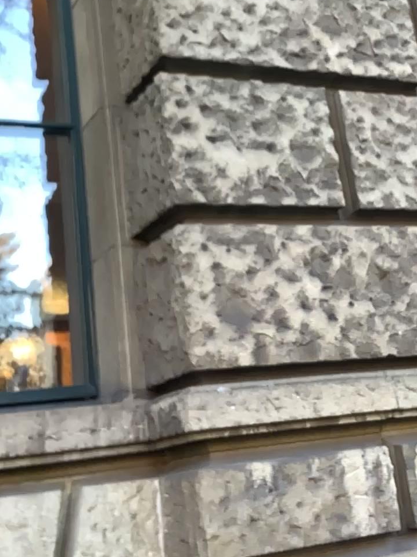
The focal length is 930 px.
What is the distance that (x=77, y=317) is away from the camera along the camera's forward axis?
3.33 m

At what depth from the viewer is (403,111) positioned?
334 cm

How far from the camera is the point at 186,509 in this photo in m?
2.75

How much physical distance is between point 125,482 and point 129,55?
1.32 metres

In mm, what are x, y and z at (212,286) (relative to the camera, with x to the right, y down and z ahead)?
(13, 23, 2832)

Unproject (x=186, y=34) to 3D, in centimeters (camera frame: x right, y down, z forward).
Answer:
(-8, -80, 301)

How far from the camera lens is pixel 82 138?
336 centimetres

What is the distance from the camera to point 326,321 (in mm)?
2953

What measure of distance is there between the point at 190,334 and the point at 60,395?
0.58 m

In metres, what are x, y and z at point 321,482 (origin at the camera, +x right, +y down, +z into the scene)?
(0.33, 0.59, 2.82)

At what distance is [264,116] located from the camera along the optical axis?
3.07 metres

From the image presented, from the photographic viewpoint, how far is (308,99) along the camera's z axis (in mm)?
3172

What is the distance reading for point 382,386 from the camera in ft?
9.77

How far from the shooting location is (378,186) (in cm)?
320
